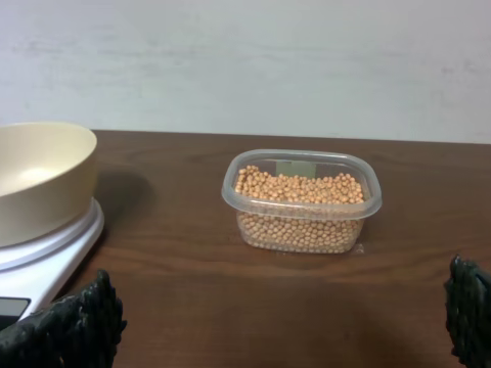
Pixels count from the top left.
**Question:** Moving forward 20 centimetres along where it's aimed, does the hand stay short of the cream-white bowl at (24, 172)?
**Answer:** yep

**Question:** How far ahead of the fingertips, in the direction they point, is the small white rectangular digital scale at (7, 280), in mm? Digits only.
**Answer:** 148

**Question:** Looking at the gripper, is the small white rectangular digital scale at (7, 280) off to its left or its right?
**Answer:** left

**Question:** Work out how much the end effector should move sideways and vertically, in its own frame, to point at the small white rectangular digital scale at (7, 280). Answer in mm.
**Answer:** left by 229 / down by 122

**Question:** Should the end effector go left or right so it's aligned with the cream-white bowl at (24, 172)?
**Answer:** left

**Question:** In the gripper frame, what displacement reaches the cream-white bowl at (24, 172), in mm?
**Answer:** left by 289 / down by 75 / forward by 274

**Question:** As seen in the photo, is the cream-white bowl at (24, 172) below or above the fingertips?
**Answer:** above

